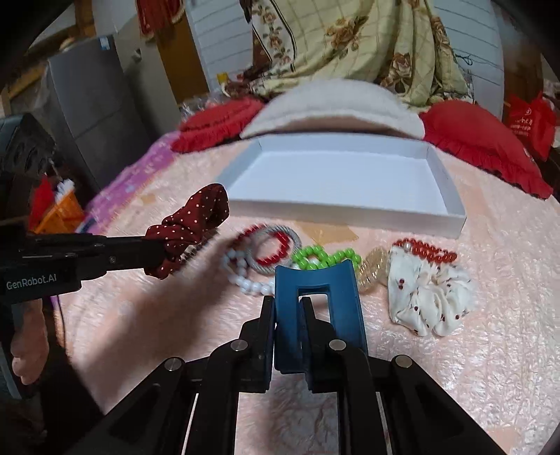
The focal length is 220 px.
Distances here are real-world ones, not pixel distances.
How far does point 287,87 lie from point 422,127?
0.644 meters

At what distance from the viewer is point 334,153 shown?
35.4cm

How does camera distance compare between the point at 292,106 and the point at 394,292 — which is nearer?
the point at 394,292

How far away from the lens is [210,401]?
0.049 meters

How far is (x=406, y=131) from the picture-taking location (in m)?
0.320

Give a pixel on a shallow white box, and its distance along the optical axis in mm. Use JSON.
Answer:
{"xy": [336, 182], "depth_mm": 289}

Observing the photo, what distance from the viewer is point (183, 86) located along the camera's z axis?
1071mm

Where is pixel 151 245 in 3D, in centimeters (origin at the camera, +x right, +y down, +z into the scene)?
(-8.7, -0.2, 12.5)

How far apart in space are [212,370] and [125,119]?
1.708m

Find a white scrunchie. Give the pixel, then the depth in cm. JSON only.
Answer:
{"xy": [428, 297], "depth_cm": 13.0}

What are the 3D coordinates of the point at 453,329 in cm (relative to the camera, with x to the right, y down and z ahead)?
(12.9, 6.0, 11.6)

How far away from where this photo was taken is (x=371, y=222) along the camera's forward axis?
0.704 ft

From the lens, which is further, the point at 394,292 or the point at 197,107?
the point at 197,107

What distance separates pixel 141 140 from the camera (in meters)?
1.220

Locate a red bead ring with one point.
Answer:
(271,246)

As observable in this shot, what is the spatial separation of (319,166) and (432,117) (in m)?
0.358

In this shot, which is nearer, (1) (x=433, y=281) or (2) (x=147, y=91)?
(1) (x=433, y=281)

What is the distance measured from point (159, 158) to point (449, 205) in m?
0.815

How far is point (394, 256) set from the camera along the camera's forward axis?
5.65 inches

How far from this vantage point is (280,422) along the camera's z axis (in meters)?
0.116
